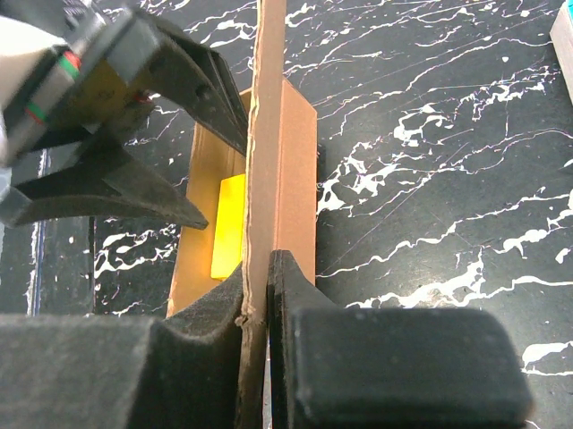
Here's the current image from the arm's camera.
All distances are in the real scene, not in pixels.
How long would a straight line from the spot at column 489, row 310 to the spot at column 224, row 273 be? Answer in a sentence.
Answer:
They're about 0.190 m apart.
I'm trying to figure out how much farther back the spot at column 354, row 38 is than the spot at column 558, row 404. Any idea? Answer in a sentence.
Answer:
That's about 0.137 m.
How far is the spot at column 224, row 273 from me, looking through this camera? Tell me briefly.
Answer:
Roughly 0.277 m from the viewpoint.
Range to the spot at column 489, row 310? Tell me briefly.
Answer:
0.232 m from the camera.
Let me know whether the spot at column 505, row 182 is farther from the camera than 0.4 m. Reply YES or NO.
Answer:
NO.
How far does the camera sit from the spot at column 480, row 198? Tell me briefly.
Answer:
Maybe 0.257 m.
